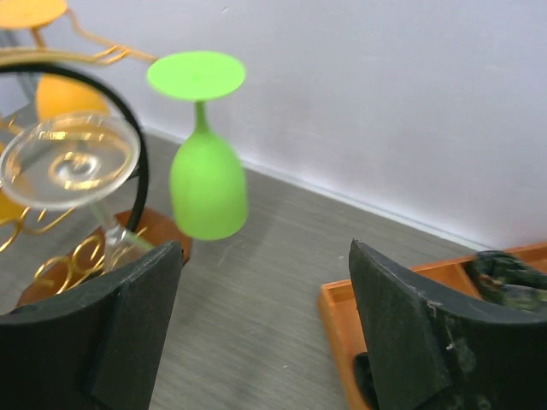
Which is farther out, the point at (518, 267) or the point at (98, 336)? Answer in a sentence. -> Depth comparison of the point at (518, 267) and the point at (98, 336): the farther is the point at (518, 267).
Is the point at (233, 331) nearer to the point the photo was taken from than the point at (113, 291)? (Y/N) -> N
Which of the point at (395, 389) or the point at (319, 312) is the shorter distance from the camera? Answer in a sentence. -> Between the point at (395, 389) and the point at (319, 312), the one more in the foreground is the point at (395, 389).
